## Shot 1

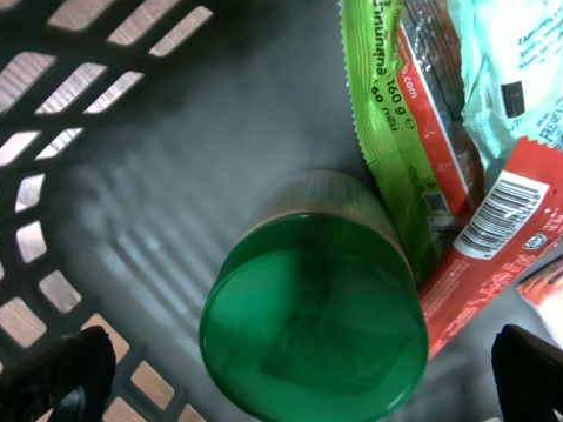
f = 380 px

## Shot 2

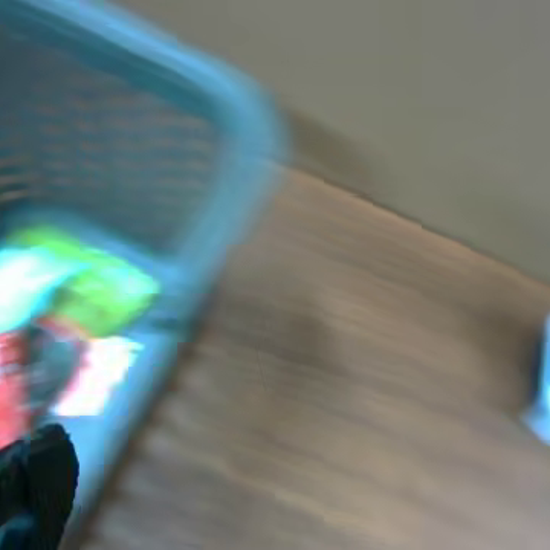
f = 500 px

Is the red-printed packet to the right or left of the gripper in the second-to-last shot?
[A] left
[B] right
B

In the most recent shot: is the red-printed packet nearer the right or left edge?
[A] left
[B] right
A

